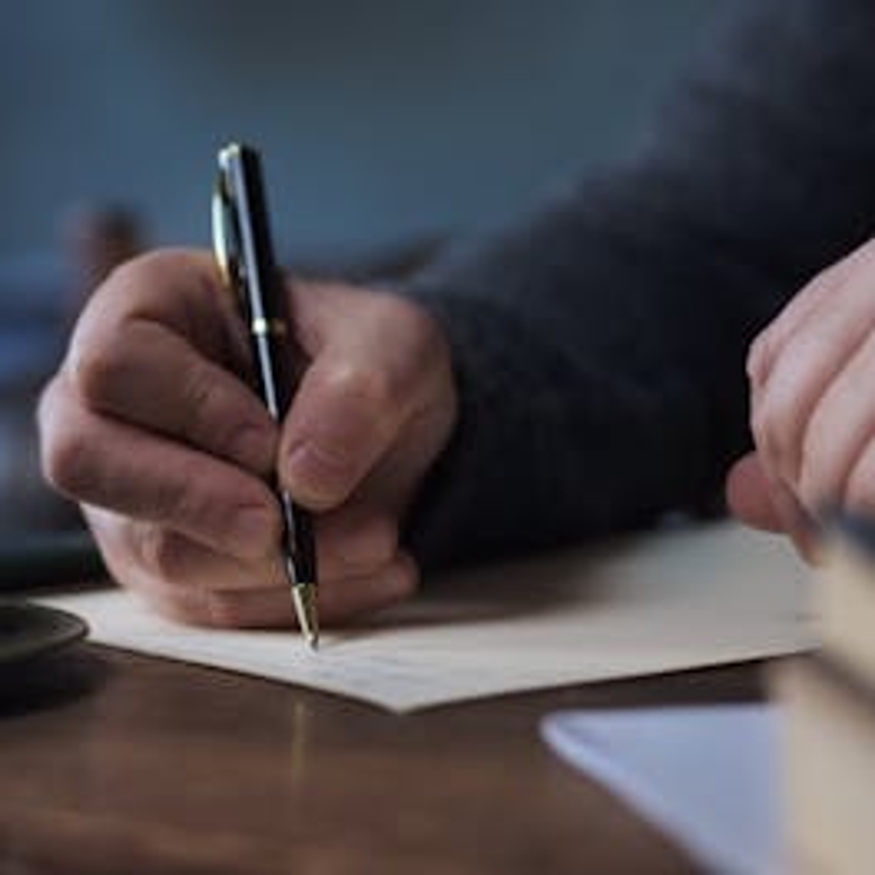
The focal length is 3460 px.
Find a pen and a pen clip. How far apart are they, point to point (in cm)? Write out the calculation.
Pen: at (266, 343), depth: about 93.5 cm
Pen clip: at (227, 240), depth: about 97.9 cm
Gap in the image plane: about 3.3 cm
Depth gap = 97.9 - 93.5 = 4.4 cm
Straight-line distance = sqrt(gap in the image plane^2 + depth gap^2) = sqrt(3.3^2 + 4.4^2) = 5.5 cm
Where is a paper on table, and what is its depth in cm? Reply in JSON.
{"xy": [518, 624], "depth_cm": 87.0}
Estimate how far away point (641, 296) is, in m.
1.190
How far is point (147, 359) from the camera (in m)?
0.929
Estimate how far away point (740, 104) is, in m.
1.281
